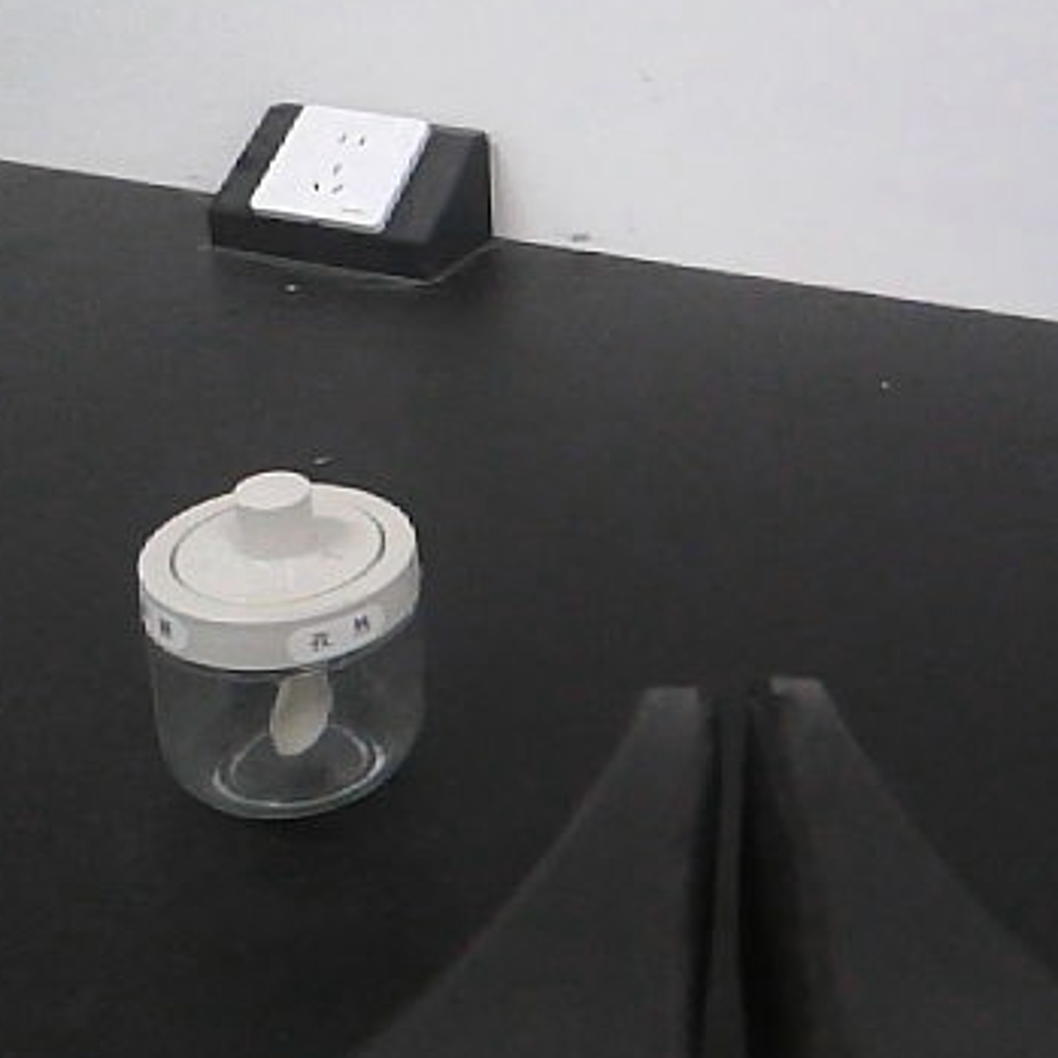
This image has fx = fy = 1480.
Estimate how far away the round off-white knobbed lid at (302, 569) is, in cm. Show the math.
Physical size ≈ 7.9 cm
Endpoints: (137, 569), (419, 569)
Apparent size = 419 − 137 = 282 px
Depth = focal length × physical size / apparent size = 1480 × 7.9 / 282 = 41.5 cm
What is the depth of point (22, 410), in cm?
69.7
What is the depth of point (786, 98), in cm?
85.6
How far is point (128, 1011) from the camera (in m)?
0.389
